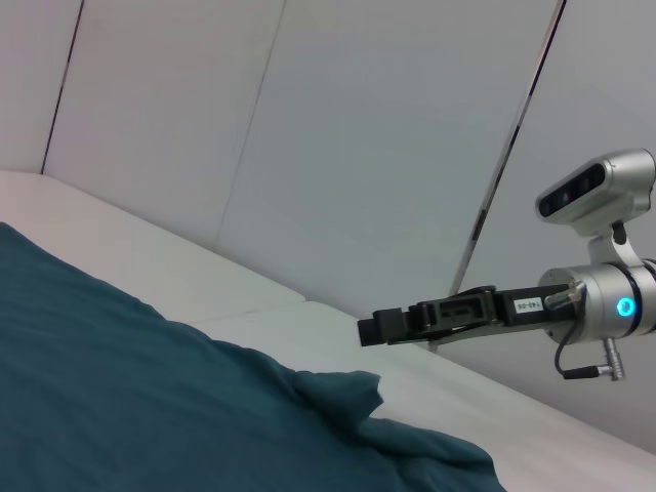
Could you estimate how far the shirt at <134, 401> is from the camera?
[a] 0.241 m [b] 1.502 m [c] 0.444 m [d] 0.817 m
[c] 0.444 m
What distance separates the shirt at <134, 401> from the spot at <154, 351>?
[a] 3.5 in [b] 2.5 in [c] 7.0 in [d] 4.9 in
[a] 3.5 in
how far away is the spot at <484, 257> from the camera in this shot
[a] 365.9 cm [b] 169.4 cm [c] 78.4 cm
[c] 78.4 cm
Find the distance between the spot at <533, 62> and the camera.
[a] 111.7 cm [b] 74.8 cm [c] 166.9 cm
[b] 74.8 cm
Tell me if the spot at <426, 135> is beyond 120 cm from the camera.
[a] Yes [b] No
[b] No
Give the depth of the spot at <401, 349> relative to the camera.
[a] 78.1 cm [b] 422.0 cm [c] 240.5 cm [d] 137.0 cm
[a] 78.1 cm
